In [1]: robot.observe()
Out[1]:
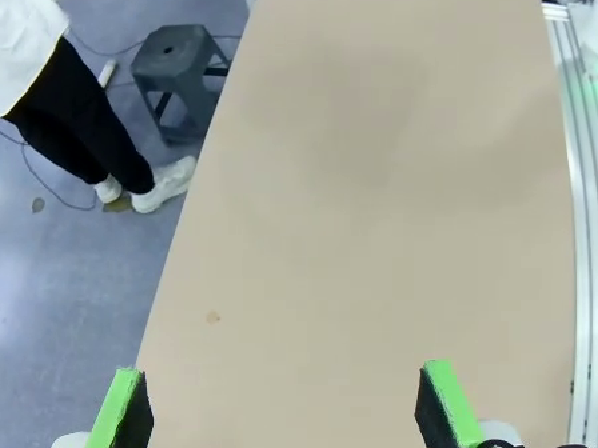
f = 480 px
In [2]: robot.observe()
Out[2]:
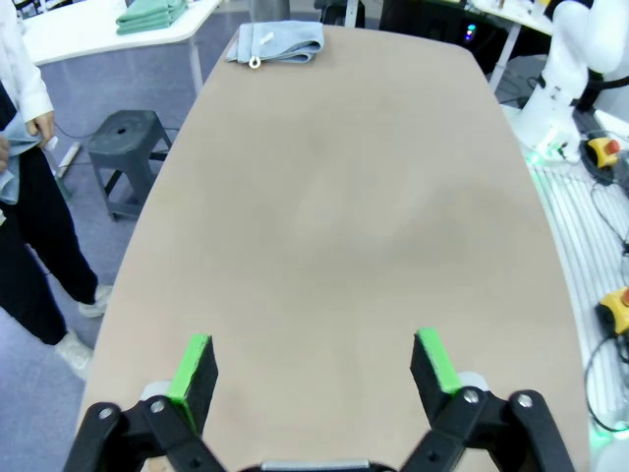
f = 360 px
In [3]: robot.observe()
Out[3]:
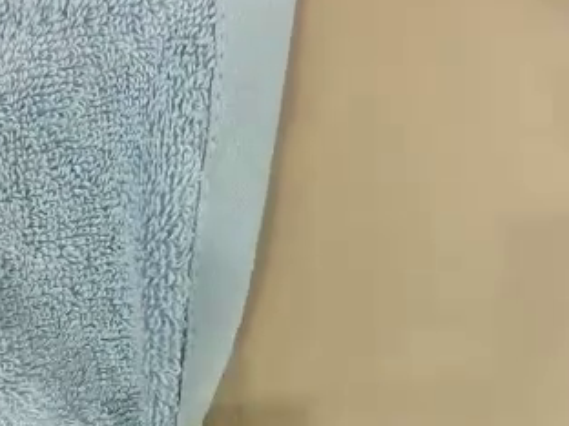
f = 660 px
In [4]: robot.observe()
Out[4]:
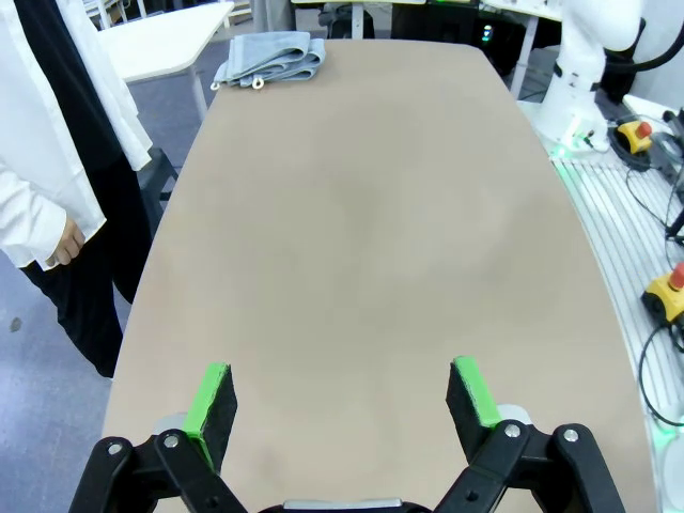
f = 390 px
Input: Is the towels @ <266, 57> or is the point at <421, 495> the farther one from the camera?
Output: The towels @ <266, 57>
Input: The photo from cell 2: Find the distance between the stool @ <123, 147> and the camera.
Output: 1.169 metres
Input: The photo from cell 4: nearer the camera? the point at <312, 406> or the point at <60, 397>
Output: The point at <312, 406>
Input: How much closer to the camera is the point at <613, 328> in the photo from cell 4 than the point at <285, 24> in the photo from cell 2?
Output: 0.336 metres
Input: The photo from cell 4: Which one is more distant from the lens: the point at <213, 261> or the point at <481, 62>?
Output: The point at <481, 62>
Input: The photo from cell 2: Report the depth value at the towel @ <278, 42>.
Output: 0.677 metres
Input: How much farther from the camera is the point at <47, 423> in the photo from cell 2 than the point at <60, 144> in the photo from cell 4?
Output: 0.490 metres
